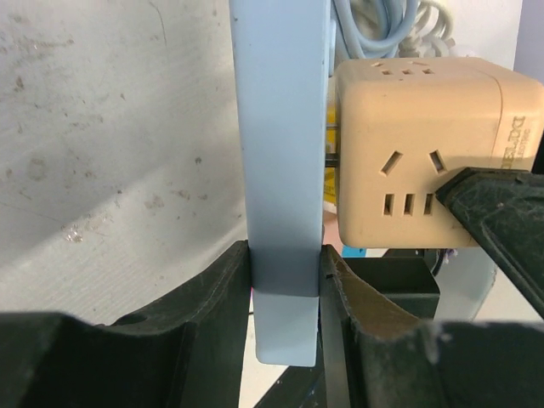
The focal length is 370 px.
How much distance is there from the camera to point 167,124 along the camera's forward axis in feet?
0.623

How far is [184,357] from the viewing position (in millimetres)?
63

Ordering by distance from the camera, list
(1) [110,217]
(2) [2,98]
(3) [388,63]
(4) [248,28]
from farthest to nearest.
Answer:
1. (1) [110,217]
2. (2) [2,98]
3. (3) [388,63]
4. (4) [248,28]

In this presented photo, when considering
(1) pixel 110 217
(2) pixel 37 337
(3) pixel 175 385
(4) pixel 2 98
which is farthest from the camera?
(1) pixel 110 217

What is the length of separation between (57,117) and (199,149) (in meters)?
0.070

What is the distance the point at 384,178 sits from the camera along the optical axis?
109 millimetres

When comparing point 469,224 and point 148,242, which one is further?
point 148,242

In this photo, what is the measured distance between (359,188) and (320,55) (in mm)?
40

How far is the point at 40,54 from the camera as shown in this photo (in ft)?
0.480

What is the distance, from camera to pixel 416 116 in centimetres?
10.0

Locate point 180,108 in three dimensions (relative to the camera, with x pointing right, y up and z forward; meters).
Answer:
(-0.046, 0.049, 0.193)

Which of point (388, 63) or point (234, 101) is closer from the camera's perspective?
point (388, 63)

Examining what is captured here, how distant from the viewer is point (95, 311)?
0.192 meters

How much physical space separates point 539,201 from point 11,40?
0.184 metres

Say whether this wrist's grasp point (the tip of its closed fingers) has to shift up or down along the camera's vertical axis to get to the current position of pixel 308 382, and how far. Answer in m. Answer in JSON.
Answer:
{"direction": "down", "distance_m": 0.162}

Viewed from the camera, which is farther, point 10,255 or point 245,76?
point 10,255

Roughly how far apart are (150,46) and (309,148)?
105mm

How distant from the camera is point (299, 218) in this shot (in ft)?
0.415

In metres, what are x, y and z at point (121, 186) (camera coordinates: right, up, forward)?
(-0.072, 0.008, 0.183)

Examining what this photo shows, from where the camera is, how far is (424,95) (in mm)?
99

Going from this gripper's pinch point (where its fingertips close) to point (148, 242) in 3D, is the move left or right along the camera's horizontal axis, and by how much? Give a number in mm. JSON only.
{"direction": "left", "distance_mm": 71}

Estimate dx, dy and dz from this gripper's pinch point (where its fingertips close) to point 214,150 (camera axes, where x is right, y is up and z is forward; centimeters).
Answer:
(-3.8, 4.9, 6.5)

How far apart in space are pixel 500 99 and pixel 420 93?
0.071 feet

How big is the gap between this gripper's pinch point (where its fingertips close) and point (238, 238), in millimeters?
101

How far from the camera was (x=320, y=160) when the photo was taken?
0.116 meters

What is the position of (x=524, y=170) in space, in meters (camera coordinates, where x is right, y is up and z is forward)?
(0.074, 0.010, 0.102)
